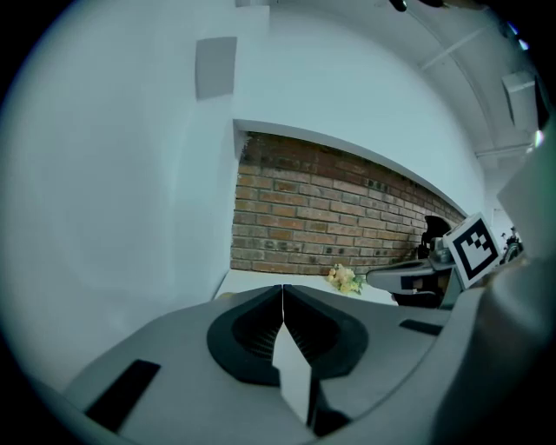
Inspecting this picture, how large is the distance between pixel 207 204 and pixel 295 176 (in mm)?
423

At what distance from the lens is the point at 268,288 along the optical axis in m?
0.098

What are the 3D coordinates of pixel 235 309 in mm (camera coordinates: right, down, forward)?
(-25, 51, 66)

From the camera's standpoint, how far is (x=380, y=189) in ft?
2.244

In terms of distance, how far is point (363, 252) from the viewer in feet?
2.318

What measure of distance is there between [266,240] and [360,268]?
1.972 ft

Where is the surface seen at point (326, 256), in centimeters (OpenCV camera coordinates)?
(25.3, 19.2, 67.8)

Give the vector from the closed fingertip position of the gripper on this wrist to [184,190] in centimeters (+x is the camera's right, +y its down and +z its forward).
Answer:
(-27.3, -14.0, 20.6)

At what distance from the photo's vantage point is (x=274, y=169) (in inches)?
23.89

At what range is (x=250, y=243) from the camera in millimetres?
626

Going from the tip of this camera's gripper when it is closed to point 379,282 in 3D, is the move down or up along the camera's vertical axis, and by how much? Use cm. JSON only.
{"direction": "down", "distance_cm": 3.8}

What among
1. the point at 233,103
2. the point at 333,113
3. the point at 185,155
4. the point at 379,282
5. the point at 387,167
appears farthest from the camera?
the point at 387,167

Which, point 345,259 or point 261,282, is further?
point 345,259

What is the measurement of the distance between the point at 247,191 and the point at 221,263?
1.138 feet

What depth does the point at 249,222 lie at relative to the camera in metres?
0.618

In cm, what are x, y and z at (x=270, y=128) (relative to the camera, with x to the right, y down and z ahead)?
(-3.8, -39.5, 48.7)

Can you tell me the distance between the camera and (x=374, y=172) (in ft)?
2.193

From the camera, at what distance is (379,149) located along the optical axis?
19.84 inches

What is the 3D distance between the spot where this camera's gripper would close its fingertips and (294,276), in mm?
588

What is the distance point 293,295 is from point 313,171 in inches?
25.21

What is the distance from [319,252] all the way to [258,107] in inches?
28.83

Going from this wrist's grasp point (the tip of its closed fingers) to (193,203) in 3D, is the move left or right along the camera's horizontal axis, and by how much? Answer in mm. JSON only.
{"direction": "left", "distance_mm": 267}

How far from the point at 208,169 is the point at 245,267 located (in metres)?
0.480

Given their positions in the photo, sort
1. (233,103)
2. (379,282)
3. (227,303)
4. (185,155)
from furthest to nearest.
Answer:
(233,103)
(185,155)
(379,282)
(227,303)

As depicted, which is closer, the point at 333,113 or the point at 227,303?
the point at 227,303

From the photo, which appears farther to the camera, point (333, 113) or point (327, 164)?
point (327, 164)

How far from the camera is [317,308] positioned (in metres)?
0.067
